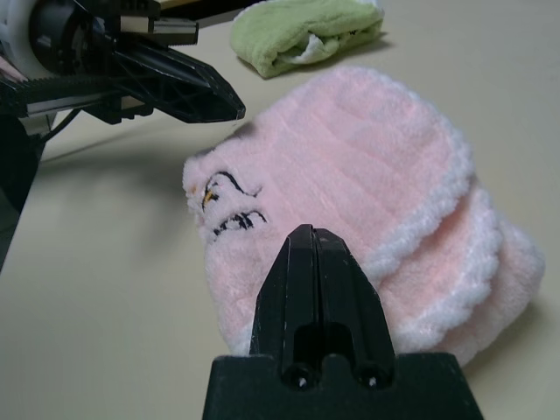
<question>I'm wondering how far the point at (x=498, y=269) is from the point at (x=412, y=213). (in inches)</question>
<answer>1.3 inches</answer>
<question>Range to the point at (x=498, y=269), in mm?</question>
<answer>112 millimetres</answer>
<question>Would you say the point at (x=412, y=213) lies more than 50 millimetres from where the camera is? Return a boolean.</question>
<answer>true</answer>
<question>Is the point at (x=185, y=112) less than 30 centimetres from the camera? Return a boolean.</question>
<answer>true</answer>
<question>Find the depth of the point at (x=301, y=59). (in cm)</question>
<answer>38.0 centimetres</answer>
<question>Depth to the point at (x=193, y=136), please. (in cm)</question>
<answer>30.6 centimetres</answer>
